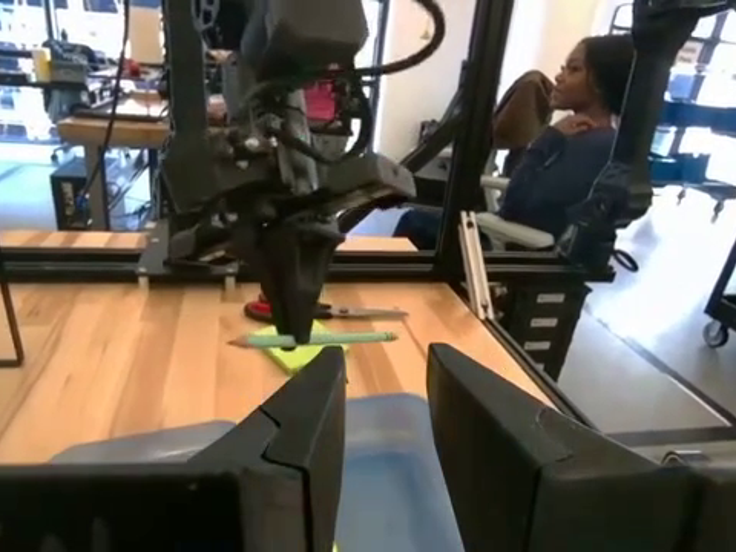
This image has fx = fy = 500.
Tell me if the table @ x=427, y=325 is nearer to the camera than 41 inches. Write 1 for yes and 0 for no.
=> 1
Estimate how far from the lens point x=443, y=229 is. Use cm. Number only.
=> 71.6
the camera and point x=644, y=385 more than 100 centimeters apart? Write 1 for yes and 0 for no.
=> 1
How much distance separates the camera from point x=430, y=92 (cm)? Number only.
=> 407.1
